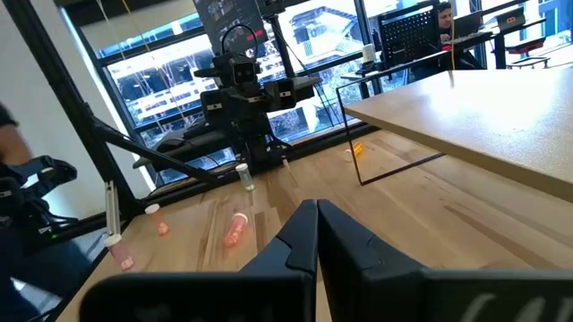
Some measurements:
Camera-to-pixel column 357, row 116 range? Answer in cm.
42.6 centimetres
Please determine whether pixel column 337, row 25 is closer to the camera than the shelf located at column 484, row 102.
No
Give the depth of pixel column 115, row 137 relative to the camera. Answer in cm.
68.6 centimetres
